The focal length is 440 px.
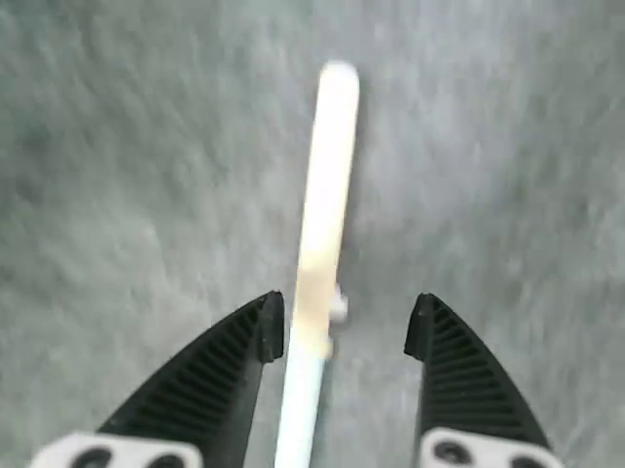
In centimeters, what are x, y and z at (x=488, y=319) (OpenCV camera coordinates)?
(5.7, 2.9, 15.2)

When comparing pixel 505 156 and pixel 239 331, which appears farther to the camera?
pixel 505 156

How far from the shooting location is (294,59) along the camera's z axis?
0.128 meters

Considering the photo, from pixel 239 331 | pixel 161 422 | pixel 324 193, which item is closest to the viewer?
pixel 161 422

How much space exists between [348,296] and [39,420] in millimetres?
114

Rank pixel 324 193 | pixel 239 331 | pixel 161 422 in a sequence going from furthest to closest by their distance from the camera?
1. pixel 324 193
2. pixel 239 331
3. pixel 161 422

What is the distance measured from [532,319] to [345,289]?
67 millimetres

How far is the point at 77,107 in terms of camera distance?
12.8 cm

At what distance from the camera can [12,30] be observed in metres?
0.121

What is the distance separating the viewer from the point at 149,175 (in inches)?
5.26

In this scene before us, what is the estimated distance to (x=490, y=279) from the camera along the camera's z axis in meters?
0.149

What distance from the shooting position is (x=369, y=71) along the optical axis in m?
0.131

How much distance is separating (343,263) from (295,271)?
1.6 cm

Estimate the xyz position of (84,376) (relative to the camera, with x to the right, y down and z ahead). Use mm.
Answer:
(-79, 48, 147)

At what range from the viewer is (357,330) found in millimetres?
150

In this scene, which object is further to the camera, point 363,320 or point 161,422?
point 363,320

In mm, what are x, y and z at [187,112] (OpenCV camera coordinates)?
(-40, -36, 130)

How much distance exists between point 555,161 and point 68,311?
6.41 inches

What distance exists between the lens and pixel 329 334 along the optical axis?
15.0 cm

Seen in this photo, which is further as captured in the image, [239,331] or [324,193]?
[324,193]

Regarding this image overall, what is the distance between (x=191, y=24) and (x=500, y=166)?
0.102 metres

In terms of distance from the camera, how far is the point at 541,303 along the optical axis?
15.2 cm

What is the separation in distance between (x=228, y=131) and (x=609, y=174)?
4.83 inches
